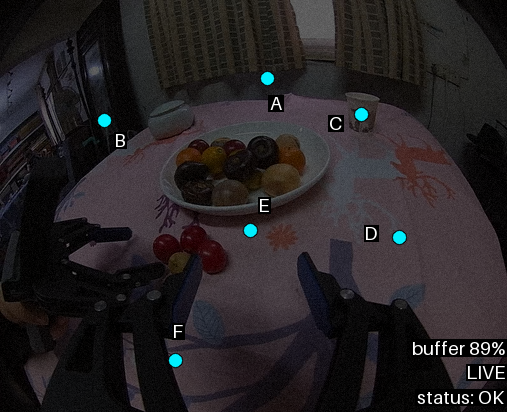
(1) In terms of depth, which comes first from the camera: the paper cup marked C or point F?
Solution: point F
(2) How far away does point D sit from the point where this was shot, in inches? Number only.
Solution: 6.2
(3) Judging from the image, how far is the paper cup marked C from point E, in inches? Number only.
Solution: 11.9
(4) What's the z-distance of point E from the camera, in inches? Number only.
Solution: 8.2
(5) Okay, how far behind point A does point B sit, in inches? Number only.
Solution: 11.6
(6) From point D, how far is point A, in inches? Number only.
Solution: 40.3
